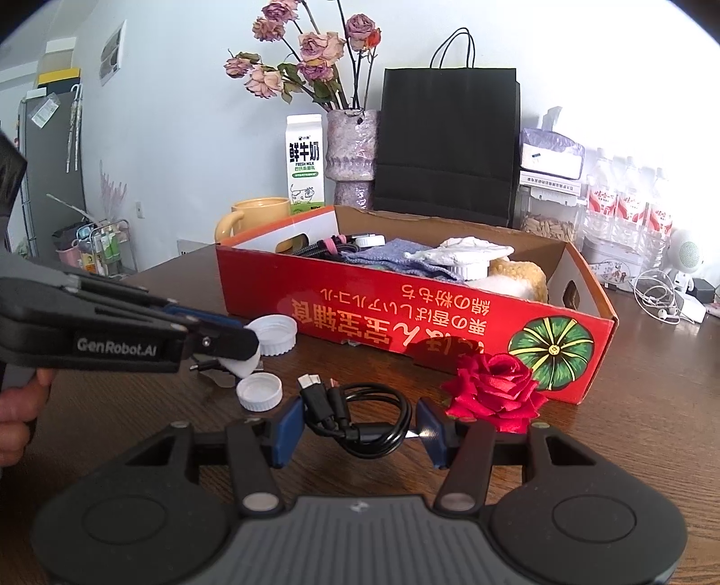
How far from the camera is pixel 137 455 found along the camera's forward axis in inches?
2.55

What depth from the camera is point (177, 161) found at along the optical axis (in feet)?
3.40

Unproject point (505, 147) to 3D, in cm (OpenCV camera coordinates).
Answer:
(23.0, -28.3, 44.3)

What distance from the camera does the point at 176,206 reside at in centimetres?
114.5

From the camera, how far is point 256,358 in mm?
205

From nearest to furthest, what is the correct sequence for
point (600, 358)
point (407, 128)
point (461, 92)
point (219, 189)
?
1. point (600, 358)
2. point (461, 92)
3. point (407, 128)
4. point (219, 189)

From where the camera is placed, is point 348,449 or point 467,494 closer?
point 467,494

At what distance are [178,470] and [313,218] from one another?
0.40 metres

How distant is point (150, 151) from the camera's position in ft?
3.65

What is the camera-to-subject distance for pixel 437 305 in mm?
215

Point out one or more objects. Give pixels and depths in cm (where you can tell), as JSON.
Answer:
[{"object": "coiled black cable", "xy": [360, 419]}, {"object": "red rose", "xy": [493, 389], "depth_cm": 16.4}]

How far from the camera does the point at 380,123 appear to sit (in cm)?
54.1

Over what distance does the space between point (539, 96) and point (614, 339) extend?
1.560 feet

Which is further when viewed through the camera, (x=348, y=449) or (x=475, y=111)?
(x=475, y=111)

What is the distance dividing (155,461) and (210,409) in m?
0.14

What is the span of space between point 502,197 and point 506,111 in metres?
0.15

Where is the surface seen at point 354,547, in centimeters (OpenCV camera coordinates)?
(-0.1, 3.5, 4.5)

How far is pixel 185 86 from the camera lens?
0.86m
